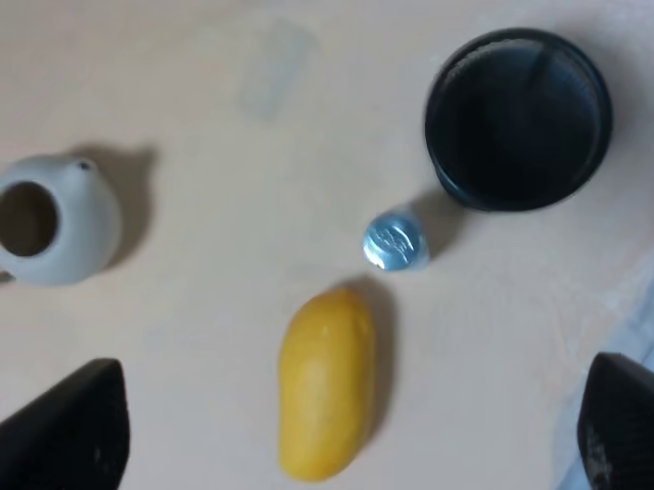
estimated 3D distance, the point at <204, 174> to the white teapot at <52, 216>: 10.2cm
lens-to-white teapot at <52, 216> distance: 40.7cm
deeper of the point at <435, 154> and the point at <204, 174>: The point at <204, 174>
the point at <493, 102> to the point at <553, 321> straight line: 14.7cm
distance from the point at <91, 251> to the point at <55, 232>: 2.6cm
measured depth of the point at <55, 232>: 40.5cm
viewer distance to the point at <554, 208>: 40.3cm
